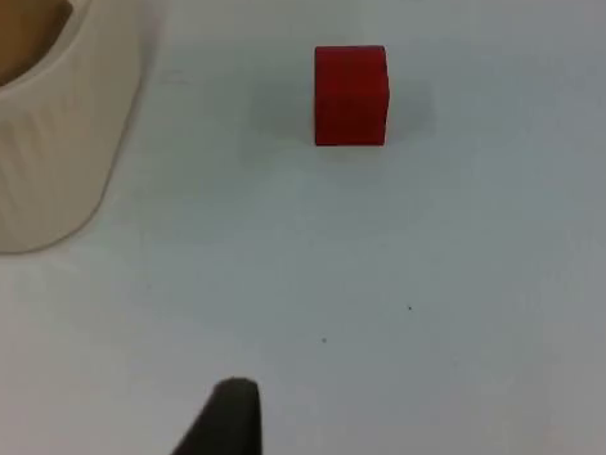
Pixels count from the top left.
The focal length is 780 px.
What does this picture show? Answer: A red block sits on a pale, smooth surface, with part of a cream-coloured container at the upper left and a dark, blurry gripper tip at the bottom edge.
Need depth of the red block @ 350,95 from the camera. Answer in inches. Just the number. Answer: 20.5
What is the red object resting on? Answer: A pale, smooth surface
